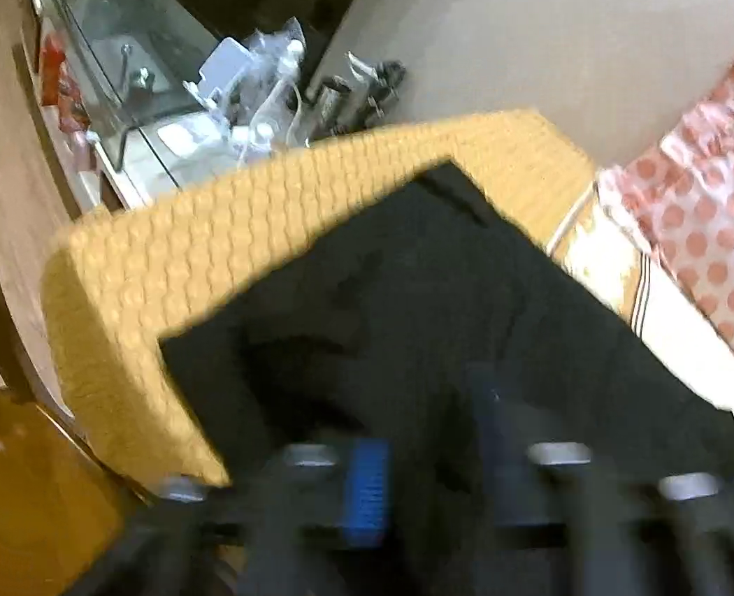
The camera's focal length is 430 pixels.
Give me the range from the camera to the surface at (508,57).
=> 55.2cm or so.
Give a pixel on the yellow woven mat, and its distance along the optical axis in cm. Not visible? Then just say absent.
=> (194,260), 17.3cm
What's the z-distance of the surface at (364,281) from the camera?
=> It's 17.8cm away.
